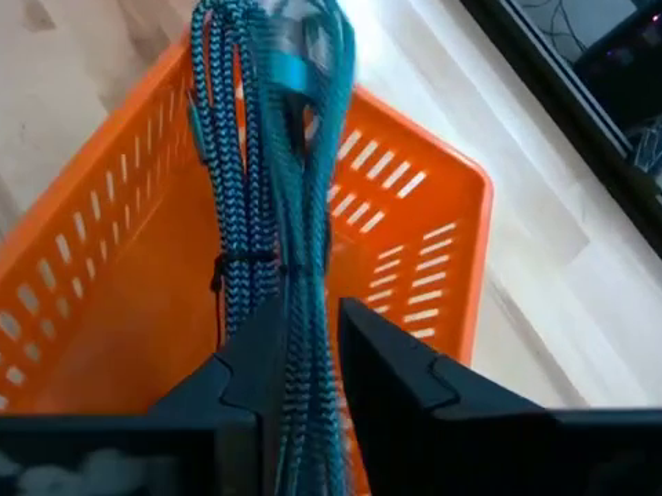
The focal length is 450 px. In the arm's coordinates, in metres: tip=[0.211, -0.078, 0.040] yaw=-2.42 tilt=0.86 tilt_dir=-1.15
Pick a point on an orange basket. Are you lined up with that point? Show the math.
Orange basket: at (76, 329)
Where the gripper would land if it went straight down: (319, 322)
Error right in the image ≈ -0.058 m
Error up in the image ≈ 0.005 m
Image right, in the arm's axes = (cos(yaw), sin(yaw)) = (cos(-2.42), sin(-2.42)) = (-0.751, -0.661)
Image up, in the arm's axes = (-sin(yaw), cos(yaw)) = (0.661, -0.751)
Move = error right * image right + error up * image up = -0.058 * (-0.751, -0.661) + 0.005 * (0.661, -0.751) = (0.047, 0.035) m
Goal = tip + move = (0.211, -0.078) + (0.047, 0.035) = (0.258, -0.043) m
Length of the move = sqrt(0.047^2 + 0.035^2) = 0.059 m
Lined up (within 0.02 m)? 0.059 >= 0.02, so no
